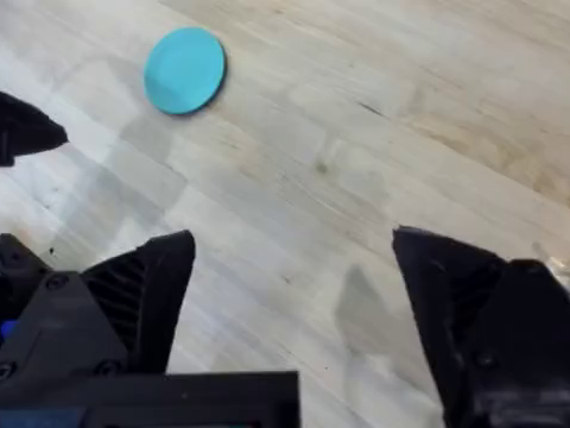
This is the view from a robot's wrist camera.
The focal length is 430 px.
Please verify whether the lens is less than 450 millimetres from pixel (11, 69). no
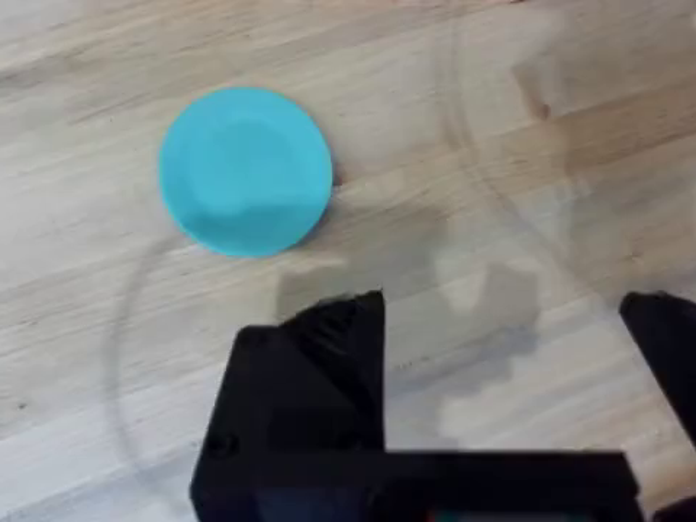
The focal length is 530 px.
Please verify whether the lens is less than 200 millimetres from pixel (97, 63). no
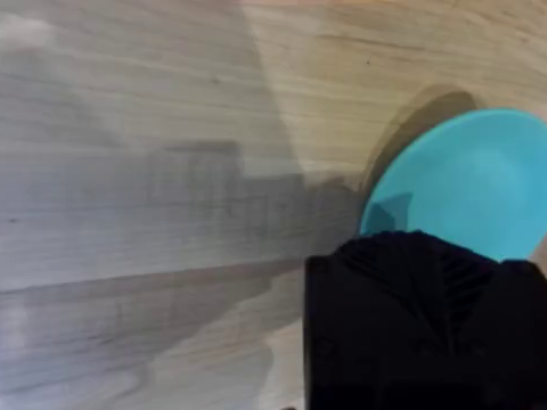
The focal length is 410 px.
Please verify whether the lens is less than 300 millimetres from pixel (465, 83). yes
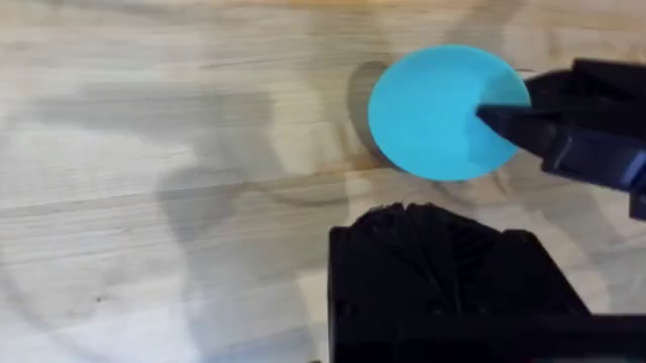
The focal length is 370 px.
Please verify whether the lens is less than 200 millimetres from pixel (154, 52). no
